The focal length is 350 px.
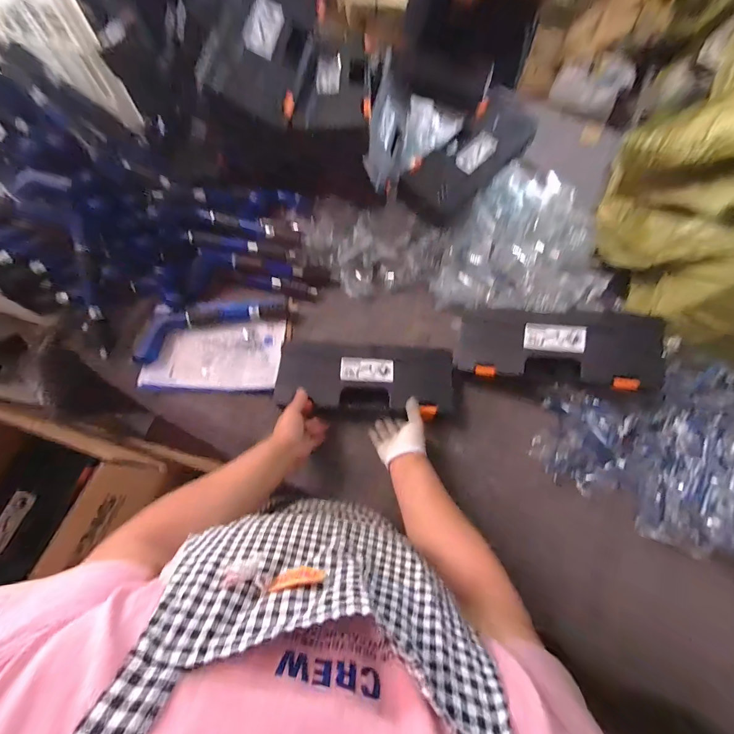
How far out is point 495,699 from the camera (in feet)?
0.703

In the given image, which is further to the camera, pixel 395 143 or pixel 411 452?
pixel 395 143

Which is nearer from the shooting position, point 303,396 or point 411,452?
point 411,452

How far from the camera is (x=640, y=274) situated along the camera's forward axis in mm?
734

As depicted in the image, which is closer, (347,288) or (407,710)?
(407,710)

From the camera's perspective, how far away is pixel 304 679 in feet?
0.675

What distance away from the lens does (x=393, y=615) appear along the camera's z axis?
0.254m

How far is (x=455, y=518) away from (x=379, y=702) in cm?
26.6

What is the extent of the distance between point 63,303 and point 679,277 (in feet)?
3.945

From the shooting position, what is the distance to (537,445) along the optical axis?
62.7 centimetres

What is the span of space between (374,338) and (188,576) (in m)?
0.600

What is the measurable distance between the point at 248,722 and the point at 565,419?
2.157 ft

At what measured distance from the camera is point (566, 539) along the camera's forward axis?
656 mm

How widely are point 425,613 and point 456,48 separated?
140.1 cm

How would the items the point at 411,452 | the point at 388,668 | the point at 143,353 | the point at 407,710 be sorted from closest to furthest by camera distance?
the point at 407,710 → the point at 388,668 → the point at 411,452 → the point at 143,353

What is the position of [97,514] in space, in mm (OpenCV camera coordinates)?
(-397, 218, 510)

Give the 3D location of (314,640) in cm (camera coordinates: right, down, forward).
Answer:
(-3.5, 18.3, 23.2)

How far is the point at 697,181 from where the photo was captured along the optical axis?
602 mm

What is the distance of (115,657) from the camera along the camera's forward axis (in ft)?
0.607

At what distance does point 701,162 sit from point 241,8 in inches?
31.19

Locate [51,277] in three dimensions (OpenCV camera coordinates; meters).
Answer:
(-0.648, -0.183, 0.711)

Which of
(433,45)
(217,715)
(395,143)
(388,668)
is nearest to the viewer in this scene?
(217,715)

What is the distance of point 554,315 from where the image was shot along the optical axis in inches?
28.17
